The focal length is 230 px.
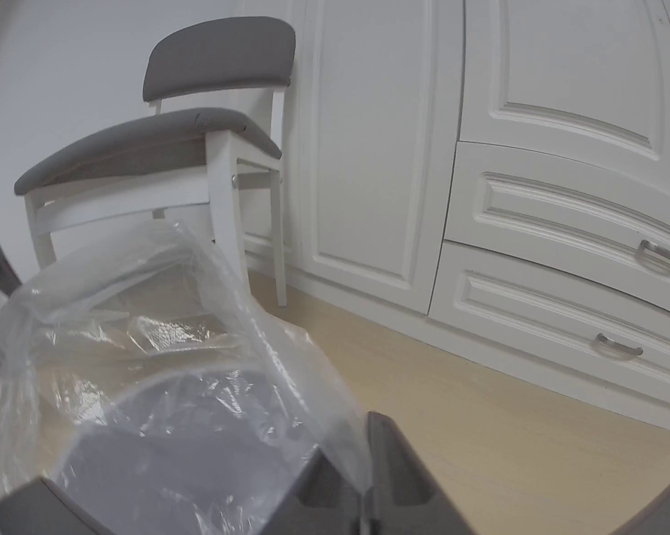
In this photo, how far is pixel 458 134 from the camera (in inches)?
13.97

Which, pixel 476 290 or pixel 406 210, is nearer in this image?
pixel 476 290

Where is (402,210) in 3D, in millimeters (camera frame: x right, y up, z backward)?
(137, 119, -467)

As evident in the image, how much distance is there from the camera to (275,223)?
1.975ft

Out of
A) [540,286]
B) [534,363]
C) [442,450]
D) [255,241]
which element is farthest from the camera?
[255,241]

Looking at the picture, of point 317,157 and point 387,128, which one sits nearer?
point 387,128

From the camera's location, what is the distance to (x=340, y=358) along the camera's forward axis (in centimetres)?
49.8

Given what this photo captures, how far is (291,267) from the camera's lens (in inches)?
30.76

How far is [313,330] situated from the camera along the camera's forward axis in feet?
1.948

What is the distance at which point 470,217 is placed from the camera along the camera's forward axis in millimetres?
379

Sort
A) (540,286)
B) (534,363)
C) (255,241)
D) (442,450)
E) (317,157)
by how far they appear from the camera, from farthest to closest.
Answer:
(255,241) → (317,157) → (534,363) → (540,286) → (442,450)

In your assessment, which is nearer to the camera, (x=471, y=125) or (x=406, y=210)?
(x=471, y=125)

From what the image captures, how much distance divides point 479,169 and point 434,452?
0.474 m

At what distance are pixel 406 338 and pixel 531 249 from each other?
1.156ft

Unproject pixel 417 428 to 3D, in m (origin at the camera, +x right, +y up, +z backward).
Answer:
(0.134, -0.269, -0.324)

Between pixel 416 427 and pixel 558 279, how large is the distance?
358 millimetres

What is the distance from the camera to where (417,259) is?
1.566ft

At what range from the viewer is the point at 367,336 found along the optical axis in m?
0.565

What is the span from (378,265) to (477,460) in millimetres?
441

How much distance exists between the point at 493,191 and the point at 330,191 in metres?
0.366

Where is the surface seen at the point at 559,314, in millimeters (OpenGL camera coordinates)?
(401, -74, -305)

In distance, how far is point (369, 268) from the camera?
22.51 inches

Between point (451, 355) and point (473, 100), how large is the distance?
52.6 cm
